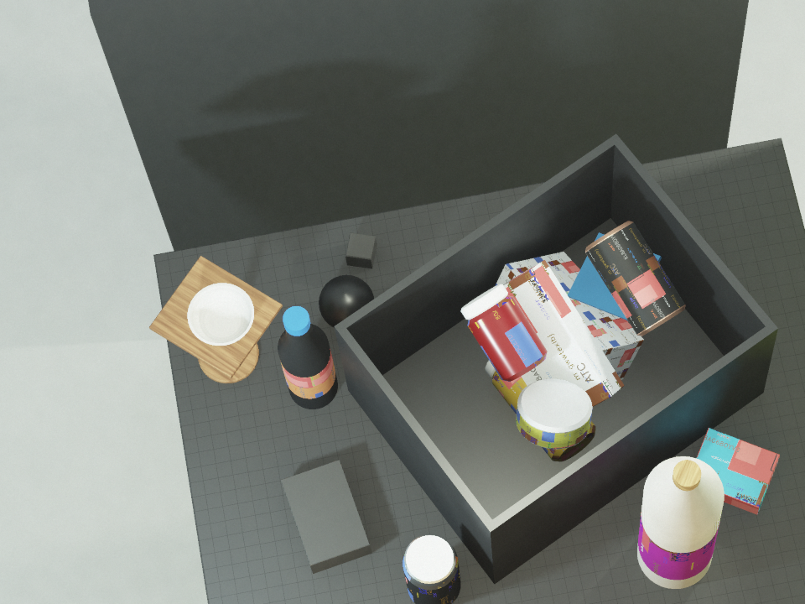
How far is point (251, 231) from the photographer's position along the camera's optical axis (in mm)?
3787

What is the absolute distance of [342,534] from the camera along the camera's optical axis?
3.079 metres

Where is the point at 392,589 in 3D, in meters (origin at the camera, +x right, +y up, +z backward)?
(-0.012, -0.338, -3.091)

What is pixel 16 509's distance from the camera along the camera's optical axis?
13.274 feet

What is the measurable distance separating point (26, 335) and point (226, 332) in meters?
1.149

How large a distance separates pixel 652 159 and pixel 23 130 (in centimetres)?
109.0

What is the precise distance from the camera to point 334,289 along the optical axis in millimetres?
3162

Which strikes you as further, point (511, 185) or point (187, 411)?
point (511, 185)

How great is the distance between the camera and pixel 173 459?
4062 mm

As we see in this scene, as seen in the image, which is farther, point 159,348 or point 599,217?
point 159,348

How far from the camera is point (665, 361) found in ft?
10.407

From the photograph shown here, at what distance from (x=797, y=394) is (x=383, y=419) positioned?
0.503m

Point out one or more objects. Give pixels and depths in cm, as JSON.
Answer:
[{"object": "can", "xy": [635, 278], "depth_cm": 302.0}, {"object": "bottle", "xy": [306, 361], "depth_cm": 303.5}]

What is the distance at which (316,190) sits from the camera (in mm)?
3695

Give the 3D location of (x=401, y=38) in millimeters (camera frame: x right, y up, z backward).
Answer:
(-2, 332, -3311)

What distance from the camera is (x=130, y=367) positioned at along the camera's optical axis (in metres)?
4.121

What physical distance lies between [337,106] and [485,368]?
19.71 inches
